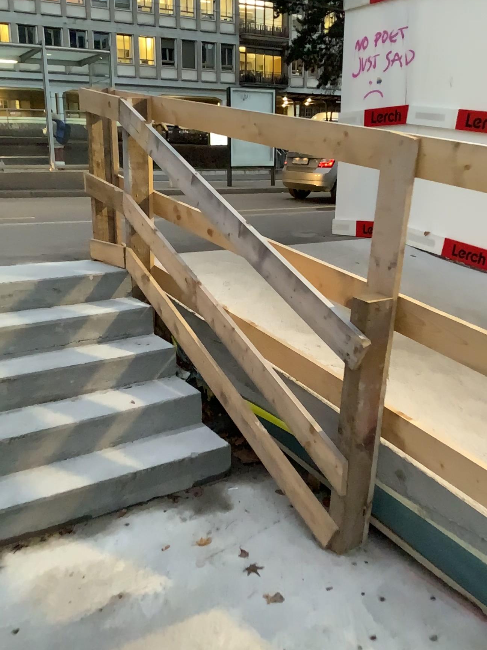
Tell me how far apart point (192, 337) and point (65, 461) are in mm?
874

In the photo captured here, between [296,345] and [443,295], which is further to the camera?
[443,295]

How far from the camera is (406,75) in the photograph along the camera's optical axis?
16.2 ft

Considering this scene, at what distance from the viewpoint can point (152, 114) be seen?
307 centimetres

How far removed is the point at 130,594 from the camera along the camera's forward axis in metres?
2.09

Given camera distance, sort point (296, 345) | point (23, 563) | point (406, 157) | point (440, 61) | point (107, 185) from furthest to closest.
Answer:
point (440, 61) → point (107, 185) → point (296, 345) → point (23, 563) → point (406, 157)

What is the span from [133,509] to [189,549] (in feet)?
1.21

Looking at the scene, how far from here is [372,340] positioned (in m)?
2.01

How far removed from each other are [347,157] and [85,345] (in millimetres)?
1701

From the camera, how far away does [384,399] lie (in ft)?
8.12

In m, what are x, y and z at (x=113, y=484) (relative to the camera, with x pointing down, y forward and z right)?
(0.68, 2.55, -0.56)

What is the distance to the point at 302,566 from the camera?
7.31ft

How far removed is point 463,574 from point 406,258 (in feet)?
9.52

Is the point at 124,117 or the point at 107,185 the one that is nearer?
the point at 124,117

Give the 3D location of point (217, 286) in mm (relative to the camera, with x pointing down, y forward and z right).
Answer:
(-233, 3650, -157)

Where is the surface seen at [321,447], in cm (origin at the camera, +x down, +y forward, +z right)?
(45, 221, 29)

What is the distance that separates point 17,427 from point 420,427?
1.72m

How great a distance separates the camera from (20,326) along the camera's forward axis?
3.09 metres

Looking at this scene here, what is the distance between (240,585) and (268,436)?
690 millimetres

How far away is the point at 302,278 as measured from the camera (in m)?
2.31

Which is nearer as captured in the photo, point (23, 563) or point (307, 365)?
point (23, 563)

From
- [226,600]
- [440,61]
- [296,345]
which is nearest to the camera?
[226,600]

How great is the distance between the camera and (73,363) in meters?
2.96
